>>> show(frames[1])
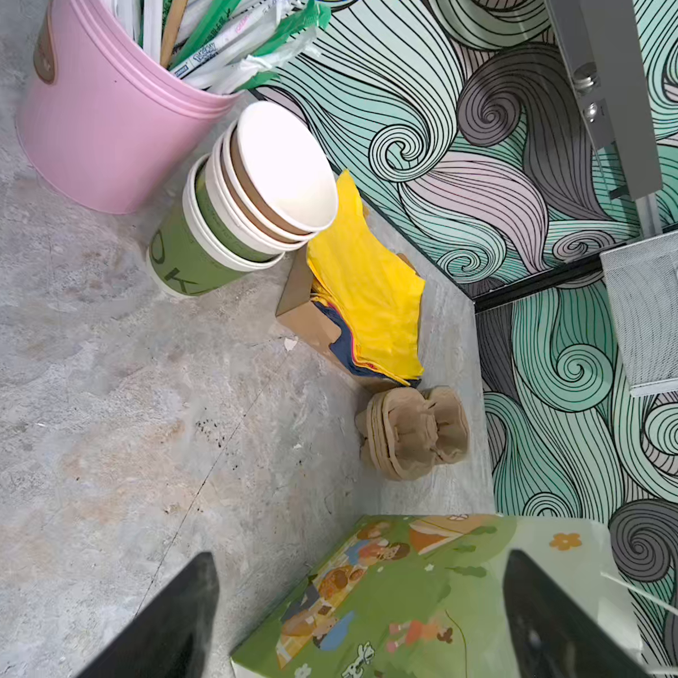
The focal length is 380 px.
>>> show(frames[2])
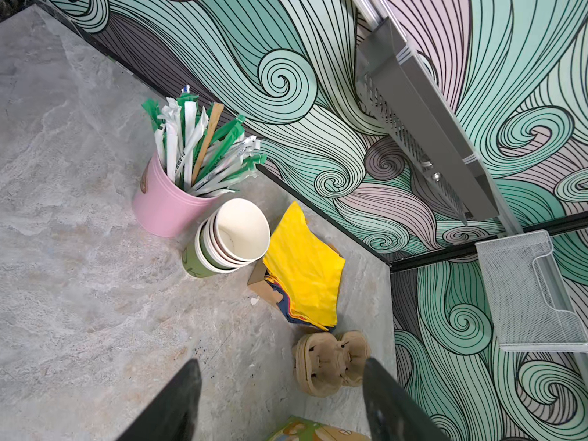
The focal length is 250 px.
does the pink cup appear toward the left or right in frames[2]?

left

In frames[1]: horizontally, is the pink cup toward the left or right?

left

